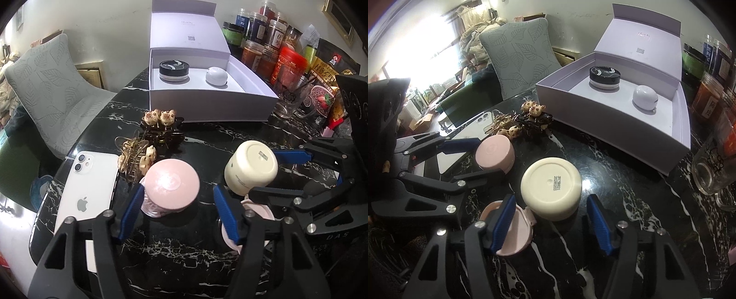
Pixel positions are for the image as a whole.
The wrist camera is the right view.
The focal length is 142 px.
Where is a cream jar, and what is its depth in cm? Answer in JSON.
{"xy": [552, 187], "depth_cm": 11.3}
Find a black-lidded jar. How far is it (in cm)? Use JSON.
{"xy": [605, 76], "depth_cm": 22.7}
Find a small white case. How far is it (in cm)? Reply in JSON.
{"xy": [645, 97], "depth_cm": 18.5}
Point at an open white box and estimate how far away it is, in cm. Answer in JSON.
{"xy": [609, 128], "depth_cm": 16.5}
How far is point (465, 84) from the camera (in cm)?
131.2
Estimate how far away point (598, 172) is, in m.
0.17
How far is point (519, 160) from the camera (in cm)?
19.2
